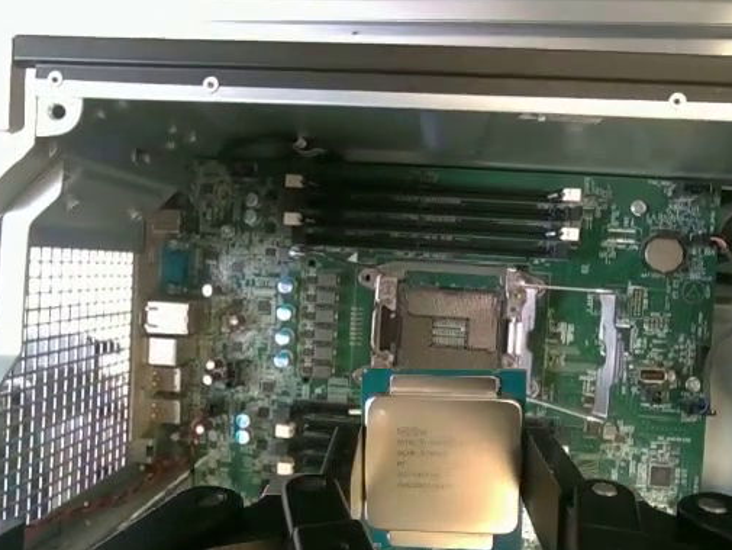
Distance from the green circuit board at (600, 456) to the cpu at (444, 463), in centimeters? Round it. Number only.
21

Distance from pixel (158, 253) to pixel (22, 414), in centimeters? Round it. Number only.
13

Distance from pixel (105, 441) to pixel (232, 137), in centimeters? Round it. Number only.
16

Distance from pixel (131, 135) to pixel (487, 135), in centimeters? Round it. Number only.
15

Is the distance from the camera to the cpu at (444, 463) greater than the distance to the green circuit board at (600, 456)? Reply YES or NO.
NO.

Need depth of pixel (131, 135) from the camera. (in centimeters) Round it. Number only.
23

